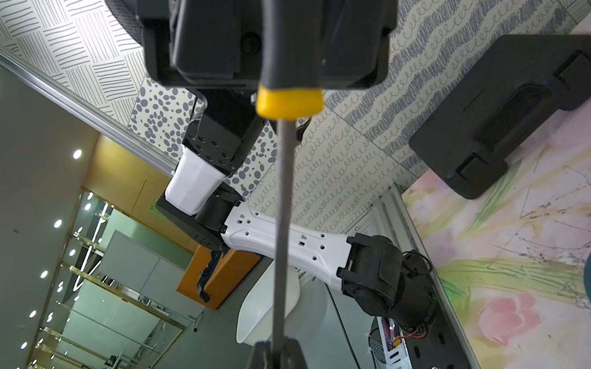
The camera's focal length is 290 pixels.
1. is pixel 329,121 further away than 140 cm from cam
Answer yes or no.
No
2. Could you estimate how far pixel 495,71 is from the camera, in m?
0.501 m
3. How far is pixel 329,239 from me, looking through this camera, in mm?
420 mm
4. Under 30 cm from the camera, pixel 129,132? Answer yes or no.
No
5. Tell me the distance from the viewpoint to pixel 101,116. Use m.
0.632 m
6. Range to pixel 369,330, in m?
0.512 m
